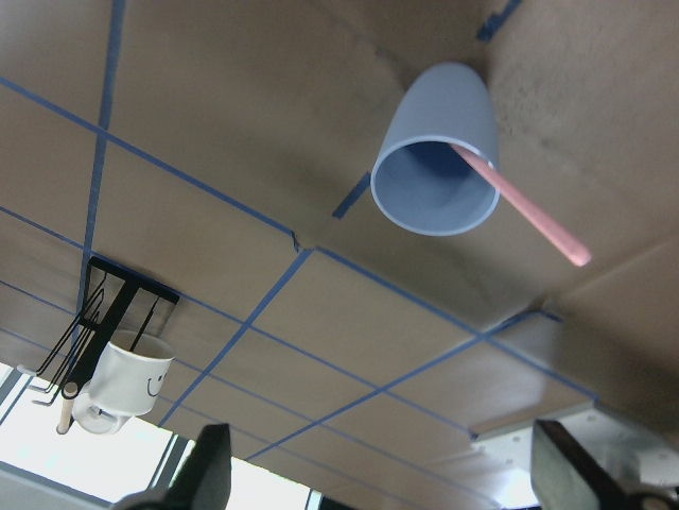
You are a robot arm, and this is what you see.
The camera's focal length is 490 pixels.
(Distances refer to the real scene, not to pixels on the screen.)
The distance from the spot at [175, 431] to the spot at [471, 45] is 1.24 metres.
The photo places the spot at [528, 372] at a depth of 0.64 metres.
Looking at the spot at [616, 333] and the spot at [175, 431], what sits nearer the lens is the spot at [616, 333].
